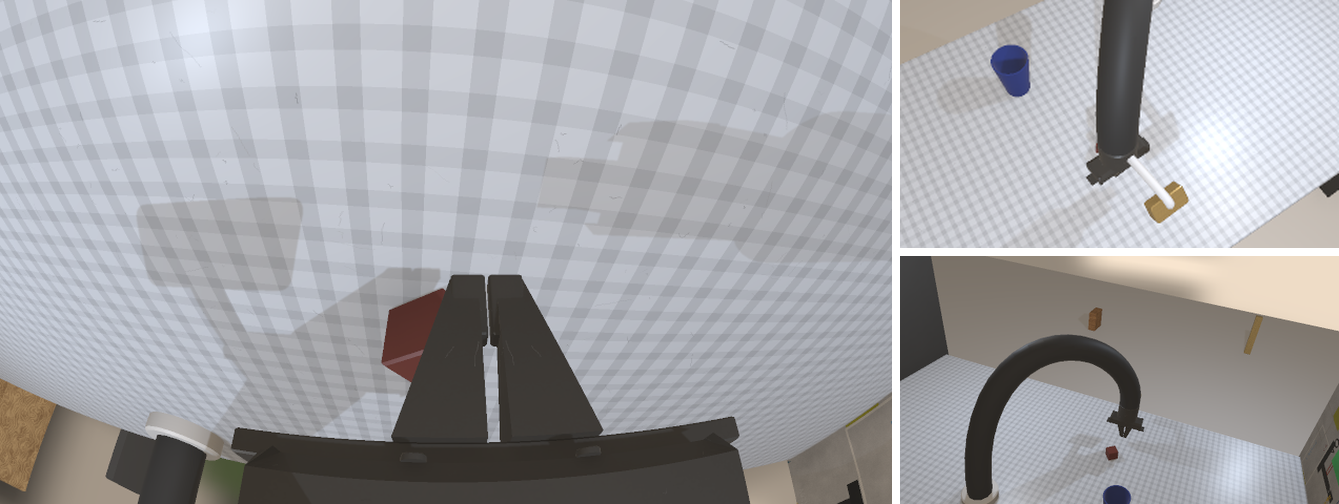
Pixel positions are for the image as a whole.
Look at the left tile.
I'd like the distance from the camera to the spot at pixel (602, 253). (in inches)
The depth is 6.3 inches.
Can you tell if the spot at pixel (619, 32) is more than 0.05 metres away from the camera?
yes
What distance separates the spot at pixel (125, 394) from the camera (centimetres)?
33.5 centimetres, roughly.
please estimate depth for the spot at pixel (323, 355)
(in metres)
The depth is 0.227 metres.
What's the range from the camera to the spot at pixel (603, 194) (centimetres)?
That's 13.8 centimetres.
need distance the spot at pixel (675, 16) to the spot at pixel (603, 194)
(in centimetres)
My estimate is 6.4 centimetres.
